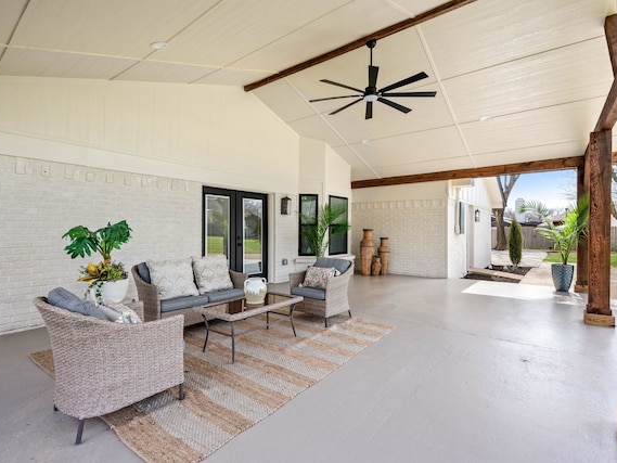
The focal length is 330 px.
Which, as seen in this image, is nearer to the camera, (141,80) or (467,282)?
(141,80)

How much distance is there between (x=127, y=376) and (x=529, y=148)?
304 inches

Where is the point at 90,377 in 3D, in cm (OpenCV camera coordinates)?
(-135, 91, 207)

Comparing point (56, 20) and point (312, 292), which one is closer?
point (56, 20)

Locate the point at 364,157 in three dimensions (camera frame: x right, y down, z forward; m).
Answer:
(1.44, -1.88, 8.35)

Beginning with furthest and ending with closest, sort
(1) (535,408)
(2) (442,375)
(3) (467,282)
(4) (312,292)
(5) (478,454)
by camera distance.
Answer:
(3) (467,282), (4) (312,292), (2) (442,375), (1) (535,408), (5) (478,454)

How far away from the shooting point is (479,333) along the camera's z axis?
407cm

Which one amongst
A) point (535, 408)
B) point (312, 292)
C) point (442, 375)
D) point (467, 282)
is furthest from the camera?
point (467, 282)

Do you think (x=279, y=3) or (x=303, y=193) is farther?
(x=303, y=193)

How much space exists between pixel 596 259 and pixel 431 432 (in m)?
4.09

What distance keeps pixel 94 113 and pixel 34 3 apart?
233cm

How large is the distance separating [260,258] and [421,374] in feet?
16.5

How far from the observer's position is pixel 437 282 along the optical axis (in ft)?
26.0

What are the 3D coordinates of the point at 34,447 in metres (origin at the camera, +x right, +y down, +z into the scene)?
(-1.62, 1.28, 1.97)

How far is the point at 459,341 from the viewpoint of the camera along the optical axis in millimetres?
3802

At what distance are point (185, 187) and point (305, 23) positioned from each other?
3.30 m

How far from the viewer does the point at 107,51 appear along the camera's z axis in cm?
370

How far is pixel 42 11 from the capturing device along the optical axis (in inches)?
103

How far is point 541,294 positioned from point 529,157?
2921mm

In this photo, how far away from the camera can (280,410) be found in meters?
2.37

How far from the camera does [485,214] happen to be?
41.8 feet

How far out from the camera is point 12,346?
3591 mm

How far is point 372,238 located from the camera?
31.7 ft
